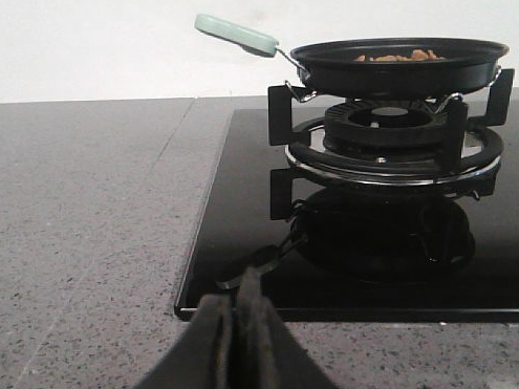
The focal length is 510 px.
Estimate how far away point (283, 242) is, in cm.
31.4
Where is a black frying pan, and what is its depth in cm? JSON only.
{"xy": [329, 70], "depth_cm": 37.4}
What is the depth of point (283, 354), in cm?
9.0
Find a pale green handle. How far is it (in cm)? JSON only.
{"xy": [259, 44], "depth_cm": 38.4}
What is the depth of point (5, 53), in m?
0.71
